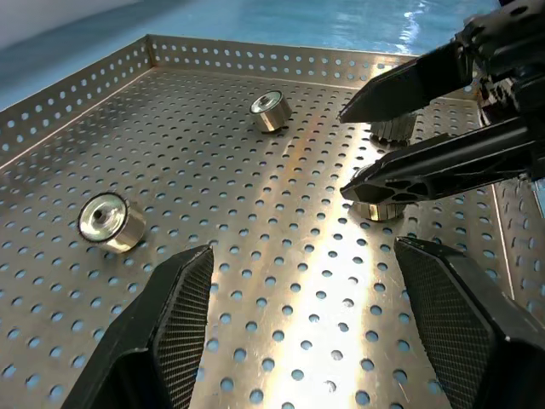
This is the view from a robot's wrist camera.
1. Range to the roller at (111, 221) (metres)?
0.220 m.
2. Of the two, point (54, 322) and point (205, 94), which one is farther back?
point (205, 94)
3. Which is at less depth: point (501, 101) or point (352, 279)?
Point (501, 101), it seems.
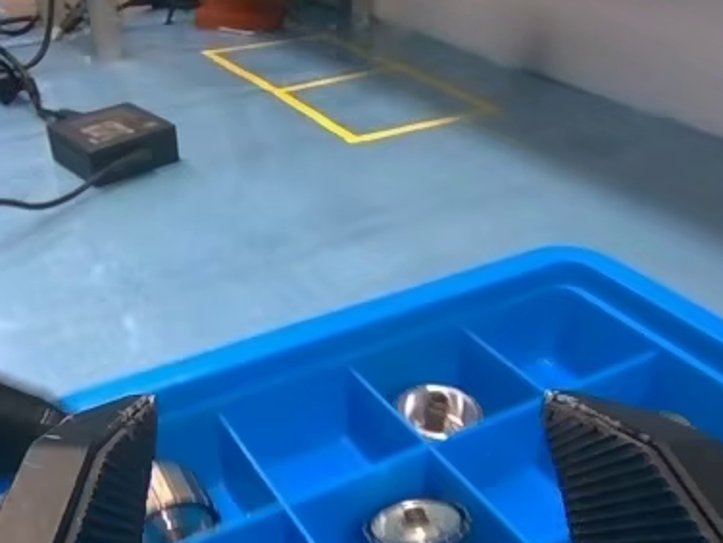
4. Range to point (614, 451) (metres)?
0.090 m.
5. Of the two, the power adapter at (116, 133) and point (704, 322), which one is farther back?
the power adapter at (116, 133)
6. Which is at less depth: point (266, 120) or point (25, 493)?
Point (25, 493), it seems.
